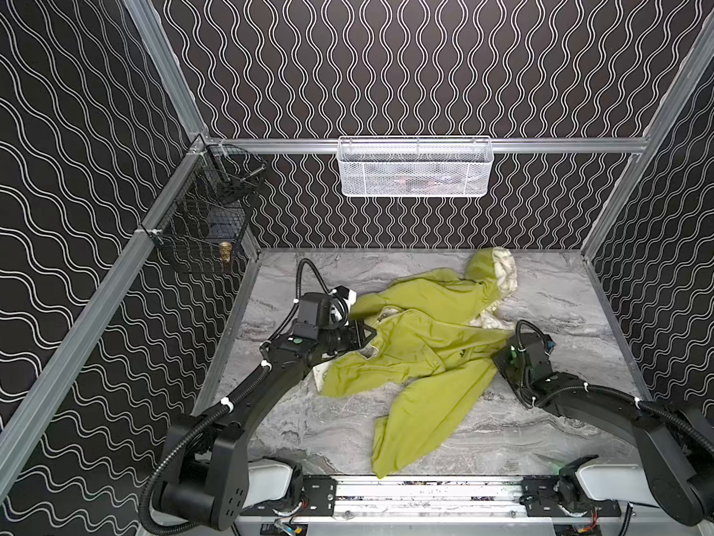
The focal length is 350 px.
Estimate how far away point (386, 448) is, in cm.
77.6
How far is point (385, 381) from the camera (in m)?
0.90
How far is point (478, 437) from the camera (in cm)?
83.7
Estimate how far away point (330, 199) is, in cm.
111.1
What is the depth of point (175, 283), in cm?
84.8
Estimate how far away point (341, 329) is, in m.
0.75
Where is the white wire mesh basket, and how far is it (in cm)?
(457, 170), 95.9 cm
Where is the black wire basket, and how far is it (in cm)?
(202, 219), 95.5 cm
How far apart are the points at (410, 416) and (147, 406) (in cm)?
57.6
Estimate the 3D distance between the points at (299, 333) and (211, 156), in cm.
59.7
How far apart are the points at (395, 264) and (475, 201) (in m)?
0.33
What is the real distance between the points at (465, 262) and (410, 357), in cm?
41.3
